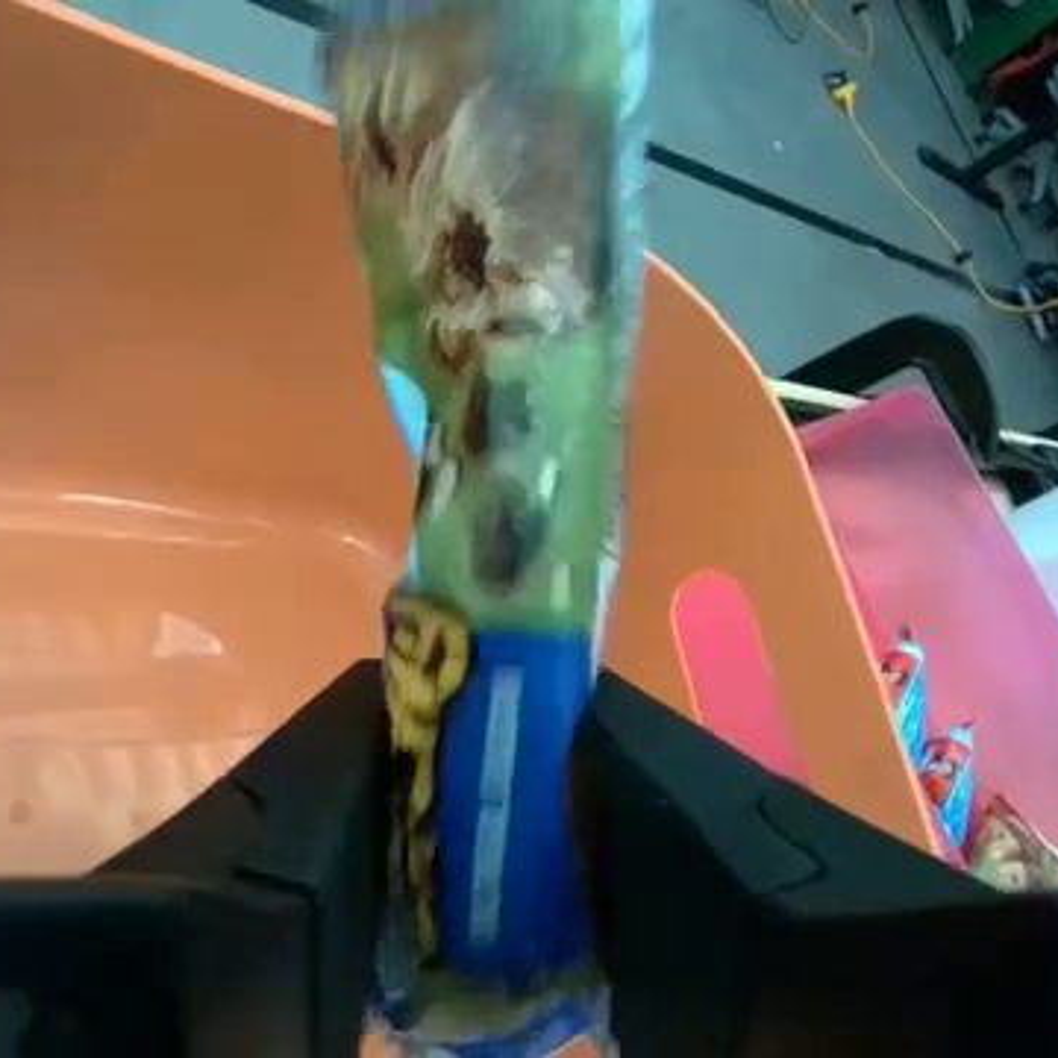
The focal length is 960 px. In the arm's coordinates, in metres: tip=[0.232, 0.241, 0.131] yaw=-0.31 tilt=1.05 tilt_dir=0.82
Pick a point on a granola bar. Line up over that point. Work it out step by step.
Granola bar: pixel (489, 386)
Spot straight below the gripper: (81, 885)
Error right in the image ≈ -0.027 m, after correcting for the viewing angle (in raw pixels, the point is right of the landing spot)
Error up in the image ≈ 0.010 m
Image right, in the arm's axes = (cos(yaw), sin(yaw)) = (cos(-0.31), sin(-0.31)) = (0.952, -0.305)
Image up, in the arm's axes = (-sin(yaw), cos(yaw)) = (0.305, 0.952)
Move = error right · image right + error up · image up = -0.027 · (0.952, -0.305) + 0.010 · (0.305, 0.952) = (-0.023, 0.018) m
Goal = tip + move = (0.232, 0.241) + (-0.023, 0.018) = (0.209, 0.259) m
Length of the move = √((-0.023)² + 0.018²) = 0.029 m
Lined up to begin with (within 0.02 m)? 0.029 ≥ 0.02, so no
